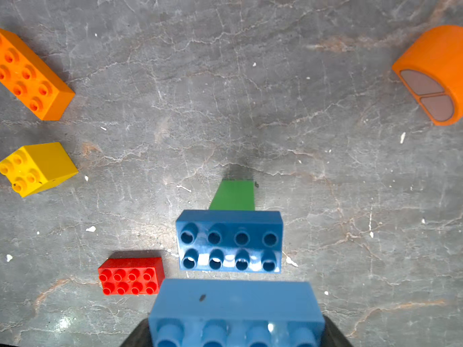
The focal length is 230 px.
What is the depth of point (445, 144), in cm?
19.9
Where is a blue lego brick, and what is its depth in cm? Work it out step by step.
Pixel: (243, 330)
Edges: (150, 332), (321, 336)
Apparent size = √((321 − 150)² + (336 − 332)²) = 171 px
Real size ≈ 6.2 cm
Depth = focal length × real size / apparent size = 230 × 6.2 / 171 = 8.3 cm
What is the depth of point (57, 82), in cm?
19.5
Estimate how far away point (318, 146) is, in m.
0.207
